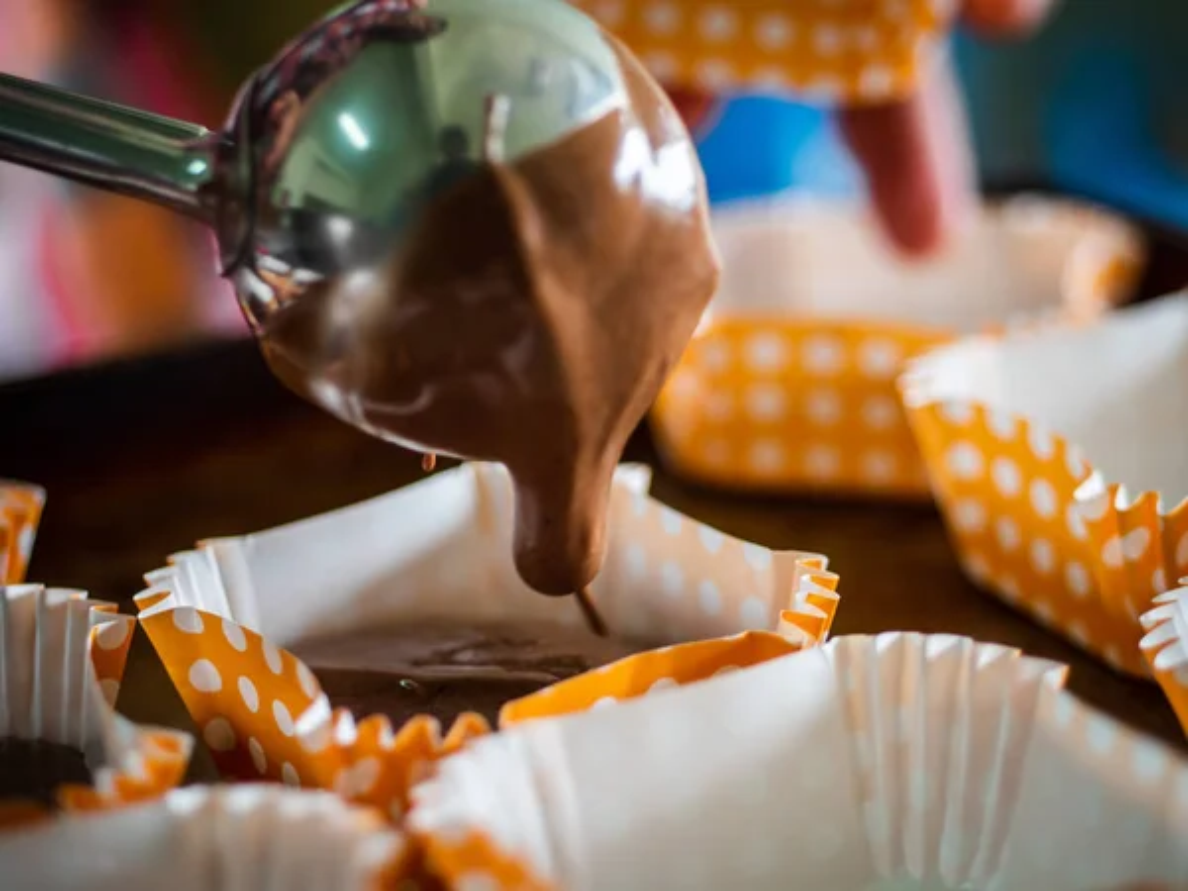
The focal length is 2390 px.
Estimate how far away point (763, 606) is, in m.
0.294
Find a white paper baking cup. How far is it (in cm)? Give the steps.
Position in the image: (418, 585)
Endpoints: (163, 656), (816, 555)
Span in the image = √((816 - 163)² + (656 - 555)²) = 661 px
Actual span ≈ 8.5 cm
Distance from the camera = focal length · actual span / span in the image = 2390 · 8.5 / 661 = 30.7 cm
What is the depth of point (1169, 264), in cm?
45.8
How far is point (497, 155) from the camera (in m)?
0.236
